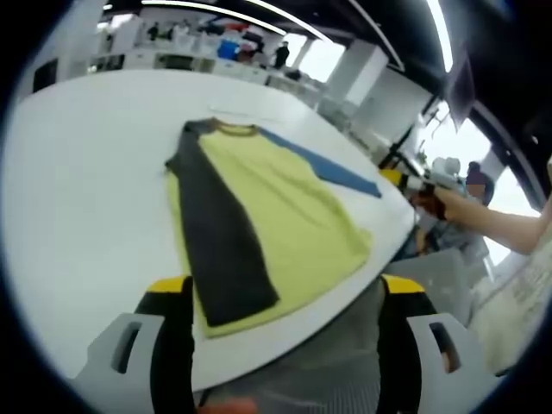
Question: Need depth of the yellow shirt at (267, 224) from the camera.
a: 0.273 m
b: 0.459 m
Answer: a: 0.273 m

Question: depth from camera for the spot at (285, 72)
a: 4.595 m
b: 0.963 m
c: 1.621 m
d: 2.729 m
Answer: d: 2.729 m

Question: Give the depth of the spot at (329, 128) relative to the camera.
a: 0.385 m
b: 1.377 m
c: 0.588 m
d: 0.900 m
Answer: d: 0.900 m

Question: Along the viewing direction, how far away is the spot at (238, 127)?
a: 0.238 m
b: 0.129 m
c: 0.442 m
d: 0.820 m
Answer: c: 0.442 m

